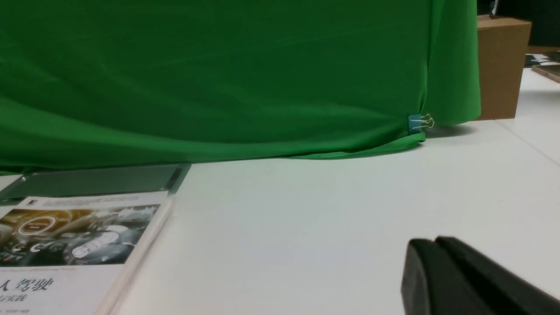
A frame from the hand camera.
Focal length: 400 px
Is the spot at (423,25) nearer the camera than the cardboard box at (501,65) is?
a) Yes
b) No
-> a
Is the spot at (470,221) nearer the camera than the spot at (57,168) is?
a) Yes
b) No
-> a
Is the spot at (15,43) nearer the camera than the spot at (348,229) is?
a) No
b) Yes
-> a
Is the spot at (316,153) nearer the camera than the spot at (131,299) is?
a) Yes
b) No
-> b
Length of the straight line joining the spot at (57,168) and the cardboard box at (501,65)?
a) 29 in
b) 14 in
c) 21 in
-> a
